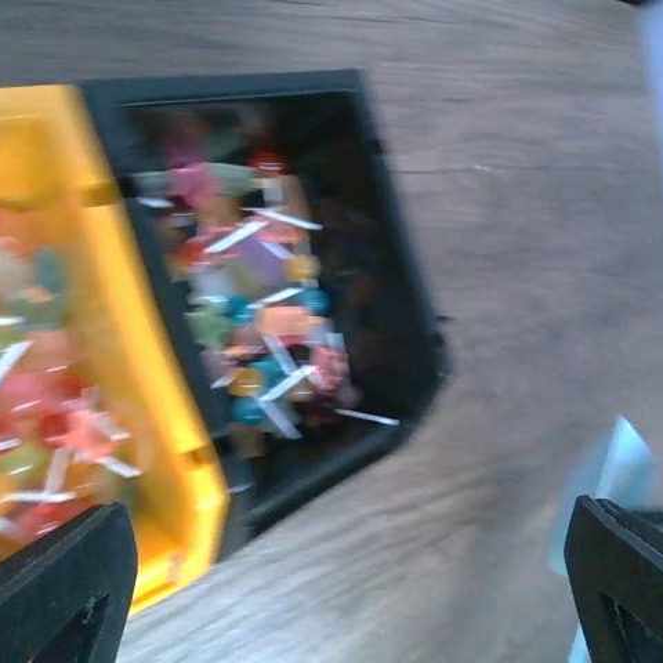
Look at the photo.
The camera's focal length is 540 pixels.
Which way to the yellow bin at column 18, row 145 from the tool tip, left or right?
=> Left.
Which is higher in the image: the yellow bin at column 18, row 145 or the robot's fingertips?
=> The yellow bin at column 18, row 145.
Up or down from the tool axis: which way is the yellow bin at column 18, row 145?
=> Up.
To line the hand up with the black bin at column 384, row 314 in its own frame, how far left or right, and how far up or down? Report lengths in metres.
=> 0.017 m right, 0.030 m down.
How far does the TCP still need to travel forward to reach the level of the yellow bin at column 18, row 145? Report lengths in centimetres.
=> 11.2 cm.
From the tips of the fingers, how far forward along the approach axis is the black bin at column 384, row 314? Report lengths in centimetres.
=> 17.3 cm.
